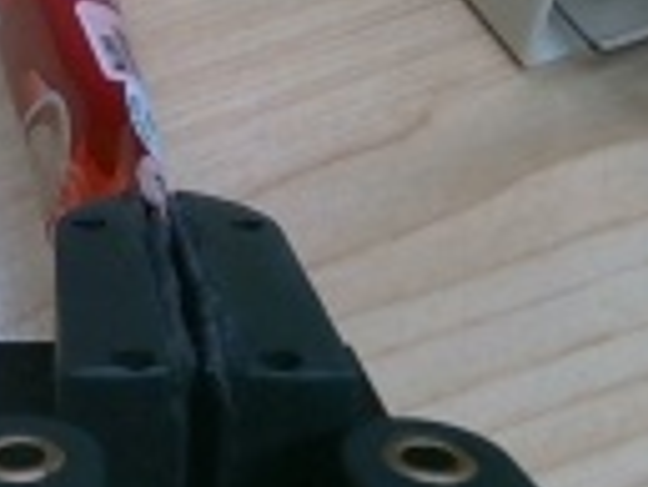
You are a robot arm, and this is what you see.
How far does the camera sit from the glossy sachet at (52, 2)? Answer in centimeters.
12.9 cm
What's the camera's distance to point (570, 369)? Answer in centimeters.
16.8 cm
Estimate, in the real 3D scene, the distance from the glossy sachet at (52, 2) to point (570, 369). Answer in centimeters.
9.0 cm
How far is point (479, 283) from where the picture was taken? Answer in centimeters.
17.1 cm
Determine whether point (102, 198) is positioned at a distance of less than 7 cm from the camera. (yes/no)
no
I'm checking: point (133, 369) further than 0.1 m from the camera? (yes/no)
no
